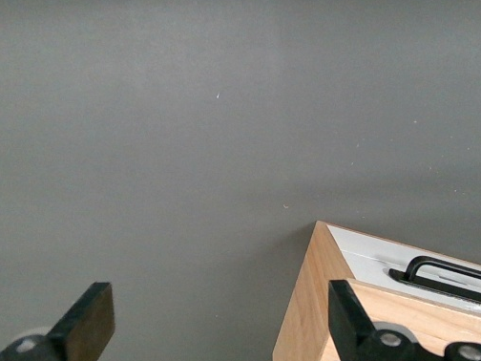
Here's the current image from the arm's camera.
left or right of the jaws: the black bar handle
Answer in a sentence. For the black bar handle, it's right.
How far ahead along the tool axis is the black bar handle from the TCP? Tell me briefly. Approx. 26.8 cm.
